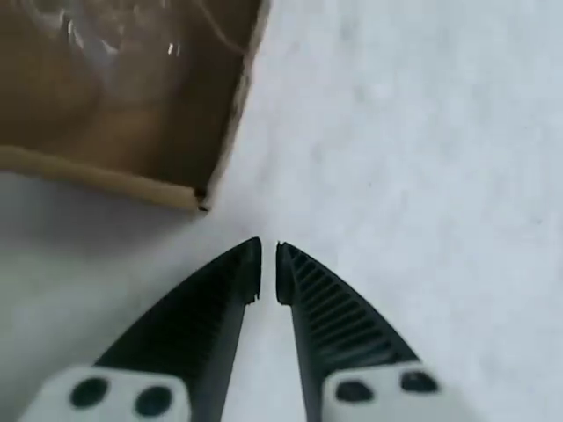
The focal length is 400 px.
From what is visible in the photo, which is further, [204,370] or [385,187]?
[385,187]

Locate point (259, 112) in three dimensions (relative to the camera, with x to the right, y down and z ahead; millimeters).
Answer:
(-12, -39, 157)

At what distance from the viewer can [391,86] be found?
6.56 inches

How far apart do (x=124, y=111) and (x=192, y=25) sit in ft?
0.14

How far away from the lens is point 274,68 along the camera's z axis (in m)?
0.16

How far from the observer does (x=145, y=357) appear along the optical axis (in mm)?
86

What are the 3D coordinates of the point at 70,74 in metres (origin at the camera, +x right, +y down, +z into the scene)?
(-0.077, -0.048, 0.140)

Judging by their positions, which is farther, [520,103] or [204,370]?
[520,103]

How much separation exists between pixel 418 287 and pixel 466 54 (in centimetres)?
10.2

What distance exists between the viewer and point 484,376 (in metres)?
0.17

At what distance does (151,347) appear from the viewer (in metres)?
0.09

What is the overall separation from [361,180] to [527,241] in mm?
80

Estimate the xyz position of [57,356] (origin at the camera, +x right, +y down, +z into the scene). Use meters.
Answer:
(-0.081, 0.051, 0.139)

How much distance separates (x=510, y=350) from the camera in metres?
0.17

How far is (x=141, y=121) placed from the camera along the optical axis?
14.4 cm

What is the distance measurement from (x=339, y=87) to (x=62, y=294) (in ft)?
0.43

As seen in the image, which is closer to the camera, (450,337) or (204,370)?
(204,370)

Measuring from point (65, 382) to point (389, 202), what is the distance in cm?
12.8

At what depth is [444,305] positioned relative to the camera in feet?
0.55

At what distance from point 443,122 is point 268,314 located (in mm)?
109

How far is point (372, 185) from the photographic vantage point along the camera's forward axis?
6.46 inches
